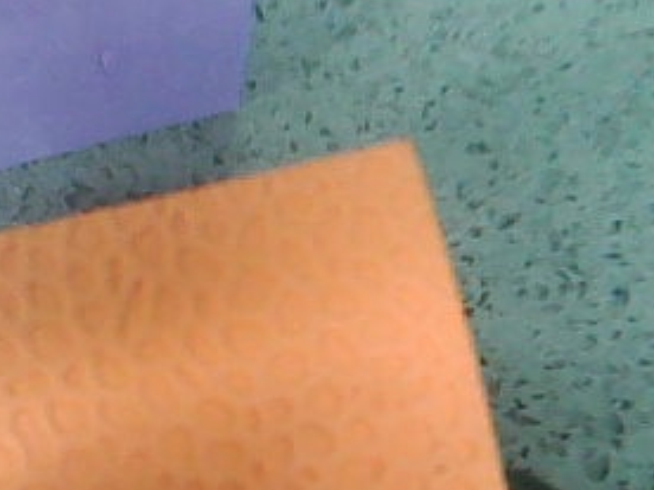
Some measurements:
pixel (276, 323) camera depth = 10.0 cm
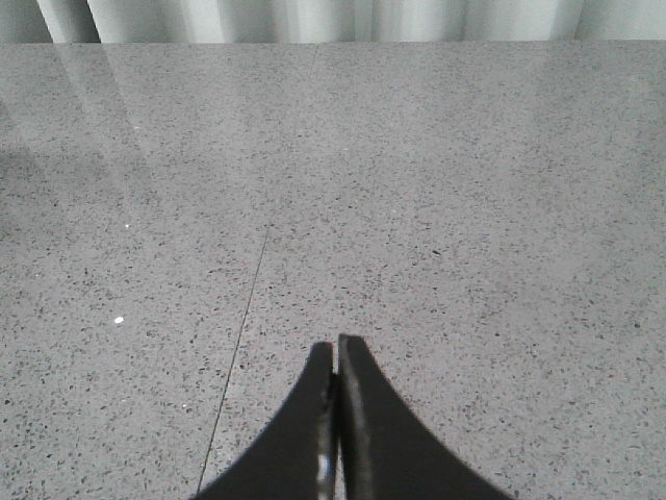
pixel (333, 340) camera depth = 30.8 cm
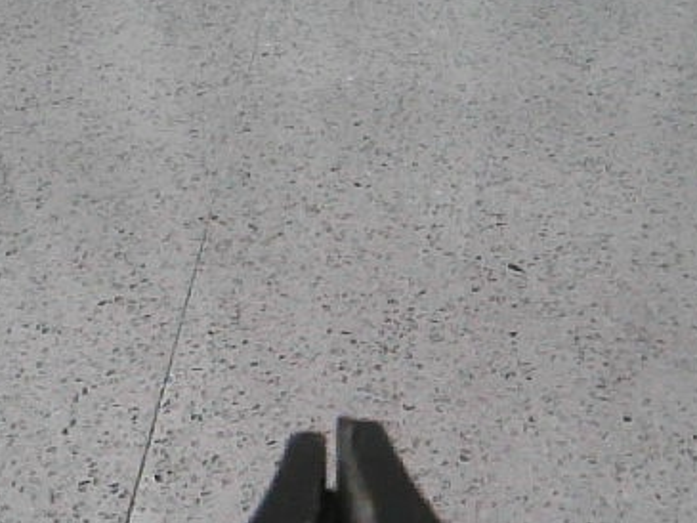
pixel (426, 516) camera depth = 9.1 cm
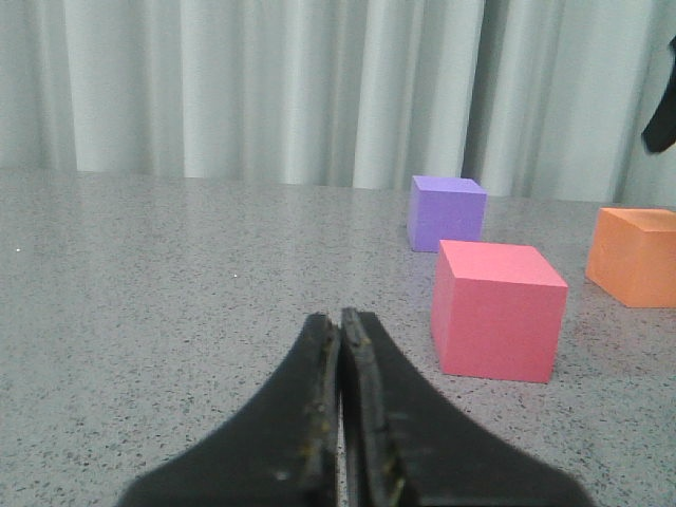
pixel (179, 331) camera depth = 32.7 cm
